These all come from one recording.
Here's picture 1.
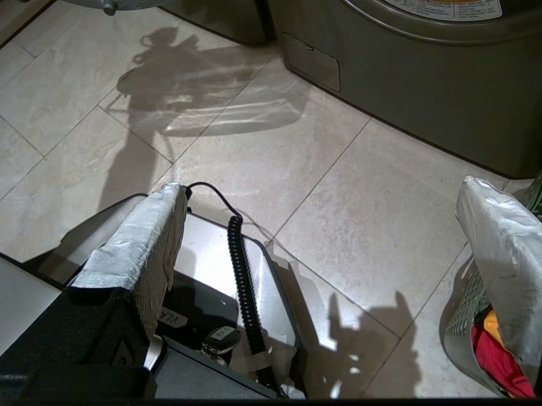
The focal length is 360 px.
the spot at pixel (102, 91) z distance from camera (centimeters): 112.3
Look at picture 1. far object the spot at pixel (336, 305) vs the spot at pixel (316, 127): spot at pixel (316, 127)
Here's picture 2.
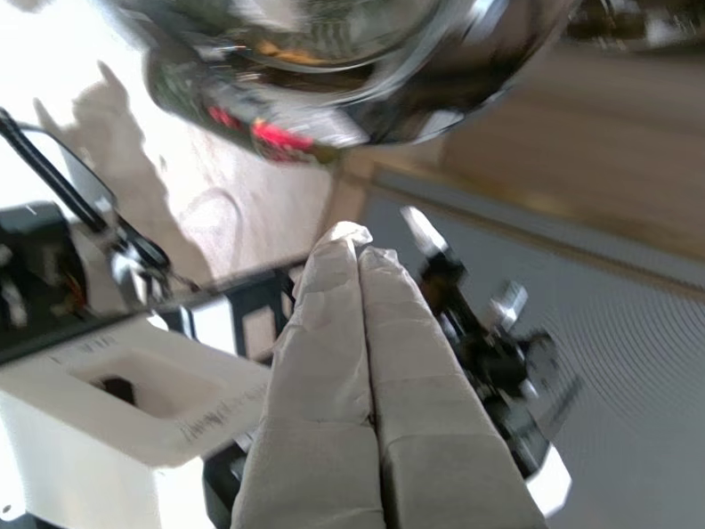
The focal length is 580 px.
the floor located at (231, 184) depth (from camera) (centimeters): 134.8
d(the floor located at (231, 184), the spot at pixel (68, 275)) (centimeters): 62.0
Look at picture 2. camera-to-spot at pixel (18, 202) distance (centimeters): 70.0
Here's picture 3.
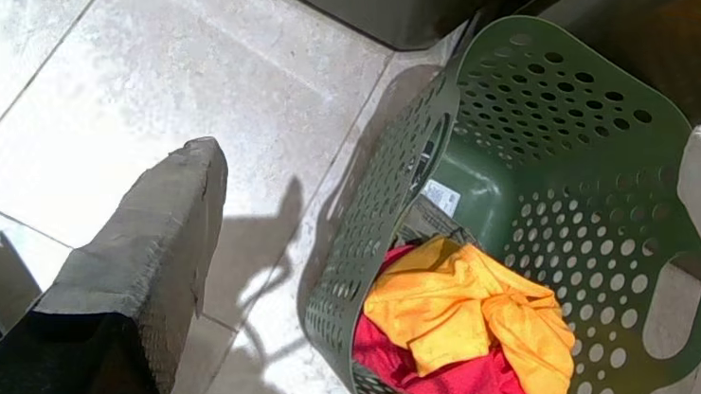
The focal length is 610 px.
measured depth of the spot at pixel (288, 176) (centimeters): 78.7
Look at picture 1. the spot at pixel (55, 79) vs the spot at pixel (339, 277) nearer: spot at pixel (339, 277)
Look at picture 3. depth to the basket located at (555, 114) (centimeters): 67.1
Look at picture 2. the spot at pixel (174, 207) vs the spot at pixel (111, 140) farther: spot at pixel (174, 207)
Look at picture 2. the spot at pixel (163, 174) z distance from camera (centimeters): 117.7
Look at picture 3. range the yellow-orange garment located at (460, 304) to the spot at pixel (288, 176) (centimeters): 30.1
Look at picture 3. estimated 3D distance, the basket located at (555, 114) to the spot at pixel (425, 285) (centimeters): 25.3
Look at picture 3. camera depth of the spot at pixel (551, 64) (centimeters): 58.6
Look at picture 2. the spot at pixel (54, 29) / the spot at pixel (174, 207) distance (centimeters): 41.5
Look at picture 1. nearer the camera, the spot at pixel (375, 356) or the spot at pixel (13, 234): spot at pixel (375, 356)
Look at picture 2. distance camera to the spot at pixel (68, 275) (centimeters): 77.1
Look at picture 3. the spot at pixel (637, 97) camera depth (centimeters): 57.4
